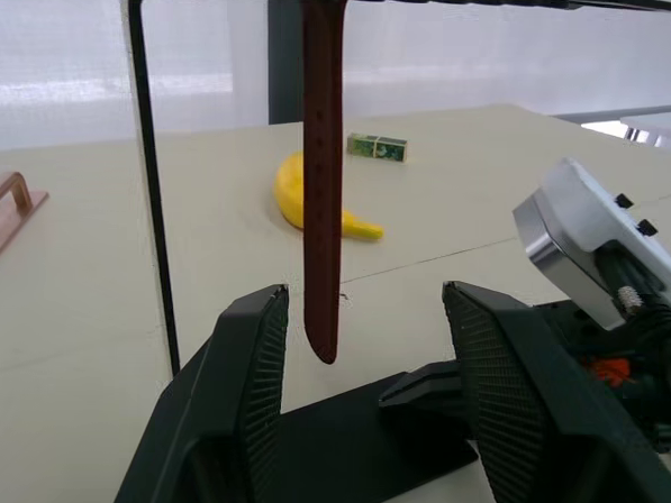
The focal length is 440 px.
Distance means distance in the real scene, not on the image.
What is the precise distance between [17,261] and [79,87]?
401mm

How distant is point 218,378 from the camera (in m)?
0.06

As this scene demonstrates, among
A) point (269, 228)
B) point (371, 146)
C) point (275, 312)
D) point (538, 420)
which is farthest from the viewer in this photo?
point (371, 146)

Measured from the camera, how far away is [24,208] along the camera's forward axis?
1.252 feet

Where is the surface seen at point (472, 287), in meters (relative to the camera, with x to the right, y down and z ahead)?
(0.029, 0.008, 0.092)

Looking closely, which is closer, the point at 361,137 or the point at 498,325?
the point at 498,325

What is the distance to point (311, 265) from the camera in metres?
0.12

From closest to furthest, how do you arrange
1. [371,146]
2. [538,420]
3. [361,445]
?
[538,420] < [361,445] < [371,146]

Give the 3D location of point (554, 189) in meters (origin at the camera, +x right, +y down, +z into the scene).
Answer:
(0.066, -0.019, 0.132)

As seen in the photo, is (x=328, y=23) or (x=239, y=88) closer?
(x=328, y=23)

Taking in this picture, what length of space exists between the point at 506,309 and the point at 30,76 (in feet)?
2.40

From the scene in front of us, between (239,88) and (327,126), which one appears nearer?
(327,126)

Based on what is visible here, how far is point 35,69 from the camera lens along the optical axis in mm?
596

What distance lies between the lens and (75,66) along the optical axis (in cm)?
61.4

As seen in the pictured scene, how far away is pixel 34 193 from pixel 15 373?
24.7 cm

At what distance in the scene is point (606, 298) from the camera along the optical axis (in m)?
0.13

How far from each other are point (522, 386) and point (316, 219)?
65 mm

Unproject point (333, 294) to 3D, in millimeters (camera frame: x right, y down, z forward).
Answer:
(-1, 12, 120)

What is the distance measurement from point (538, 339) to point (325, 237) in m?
0.06

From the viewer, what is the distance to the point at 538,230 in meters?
0.13

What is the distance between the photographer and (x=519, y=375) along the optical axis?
6.4 centimetres

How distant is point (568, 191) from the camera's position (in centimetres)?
12.7

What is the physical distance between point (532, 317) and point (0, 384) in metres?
0.27
